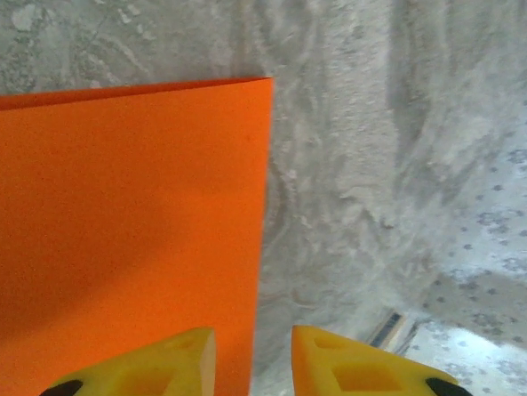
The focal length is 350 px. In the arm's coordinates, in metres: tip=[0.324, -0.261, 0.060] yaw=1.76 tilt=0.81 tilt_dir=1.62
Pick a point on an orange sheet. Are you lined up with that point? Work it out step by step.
Orange sheet: pixel (111, 206)
Spot straight below the gripper: (163, 273)
Gap right in the image ≈ -0.012 m
Gap up in the image ≈ 0.032 m
Image right, in the arm's axes = (cos(yaw), sin(yaw)) = (cos(1.76), sin(1.76)) = (-0.188, 0.982)
Image up, in the arm's axes = (-sin(yaw), cos(yaw)) = (-0.982, -0.188)
Move = gap right * image right + gap up * image up = -0.012 * (-0.188, 0.982) + 0.032 * (-0.982, -0.188) = (-0.029, -0.018) m
Target = tip + move = (0.324, -0.261) + (-0.029, -0.018) = (0.295, -0.279) m
Distance to move = sqrt((-0.029)^2 + (-0.018)^2) = 0.034 m
Lined up (within 0.02 m)? 0.034 >= 0.02, so no
